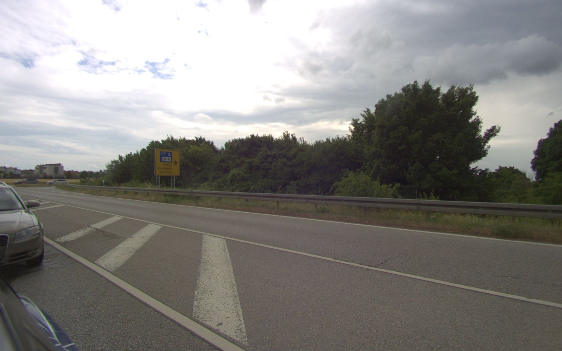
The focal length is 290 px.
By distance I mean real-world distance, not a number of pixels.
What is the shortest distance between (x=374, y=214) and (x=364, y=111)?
59.7 ft

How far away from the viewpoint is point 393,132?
1937 cm

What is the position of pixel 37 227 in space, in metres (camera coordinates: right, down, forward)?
(-4.13, 0.89, 5.05)

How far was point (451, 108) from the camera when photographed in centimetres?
1920

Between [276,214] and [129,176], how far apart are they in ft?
129

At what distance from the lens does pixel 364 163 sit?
23239 millimetres

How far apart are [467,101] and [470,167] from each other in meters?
4.92

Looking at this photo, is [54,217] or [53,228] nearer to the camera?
[53,228]

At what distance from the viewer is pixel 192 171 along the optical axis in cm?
3352

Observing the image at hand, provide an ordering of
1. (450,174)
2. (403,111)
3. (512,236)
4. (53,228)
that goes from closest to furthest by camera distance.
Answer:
1. (512,236)
2. (53,228)
3. (450,174)
4. (403,111)

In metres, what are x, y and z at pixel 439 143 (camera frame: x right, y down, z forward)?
(9.46, -1.75, 16.95)

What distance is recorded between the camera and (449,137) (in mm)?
17445

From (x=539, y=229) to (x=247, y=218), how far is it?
795 centimetres

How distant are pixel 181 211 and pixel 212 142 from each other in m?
29.7

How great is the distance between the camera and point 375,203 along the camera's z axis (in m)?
9.37

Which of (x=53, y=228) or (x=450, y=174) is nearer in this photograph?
(x=53, y=228)

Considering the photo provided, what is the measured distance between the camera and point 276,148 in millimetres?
31173

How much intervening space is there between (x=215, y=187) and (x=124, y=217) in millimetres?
17010

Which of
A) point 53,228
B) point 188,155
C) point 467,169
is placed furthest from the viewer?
point 188,155

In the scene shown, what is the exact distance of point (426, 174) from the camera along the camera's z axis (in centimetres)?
1797

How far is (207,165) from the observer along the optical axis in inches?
1318

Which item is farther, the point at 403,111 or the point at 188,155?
the point at 188,155

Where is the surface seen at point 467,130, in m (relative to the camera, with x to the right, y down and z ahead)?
(11.39, -2.57, 17.39)
